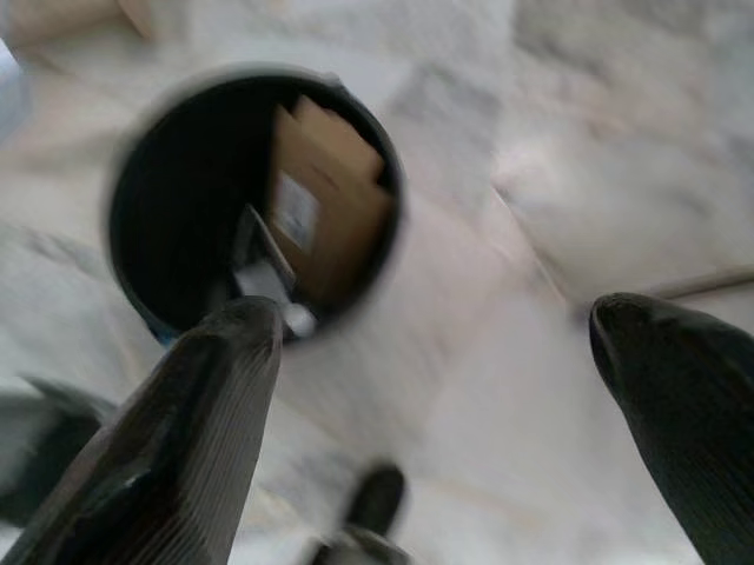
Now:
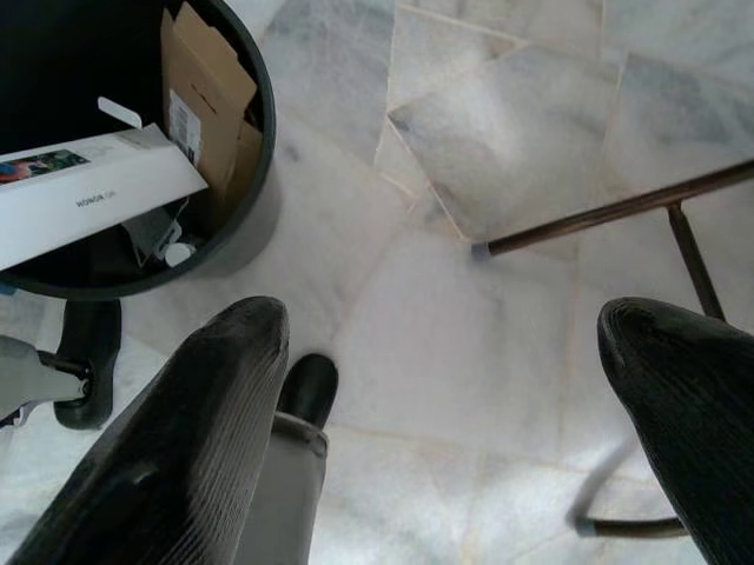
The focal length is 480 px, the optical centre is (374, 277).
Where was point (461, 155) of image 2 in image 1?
[562, 225]
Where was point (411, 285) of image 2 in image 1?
[510, 346]
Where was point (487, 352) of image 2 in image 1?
[587, 421]
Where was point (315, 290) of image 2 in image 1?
[416, 343]
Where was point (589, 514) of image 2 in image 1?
out of view
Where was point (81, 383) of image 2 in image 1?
hidden
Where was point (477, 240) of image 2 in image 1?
[578, 307]
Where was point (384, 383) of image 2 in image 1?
[480, 442]
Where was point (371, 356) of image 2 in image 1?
[468, 413]
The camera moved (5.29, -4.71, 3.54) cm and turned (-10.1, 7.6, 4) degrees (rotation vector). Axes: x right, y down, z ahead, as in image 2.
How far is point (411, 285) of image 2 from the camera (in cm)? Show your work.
Match in image 1: (510, 346)
Lens distortion: small
Without the rotation = (510, 346) rotated by (10.1, -7.6, -4) degrees = (444, 253)
Parallax in x = 444 - 411 = 33 px
Pixels from centre = 444 - 374 = 70 px
Depth = (focal length × move right - pixels from centre × move ahead) / parallax = (480 × 5.29 - 70 × 3.54) / 33 = (2539.2 - 247.8) / 33 = 2291.4 / 33 = 69.4 cm
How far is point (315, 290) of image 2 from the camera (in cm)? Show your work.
Match in image 1: (416, 343)
Lens distortion: small
Without the rotation = (416, 343) rotated by (10.1, -7.6, -4) degrees = (354, 257)
Parallax in x = 354 - 315 = 39 px
Pixels from centre = 354 - 374 = -20 px
Depth = (focal length × move right - pixels from centre × move ahead) / parallax = (480 × 5.29 - (-20) × 3.54) / 39 = (2539.2 - (-70.8)) / 39 = 2610 / 39 = 66.9 cm
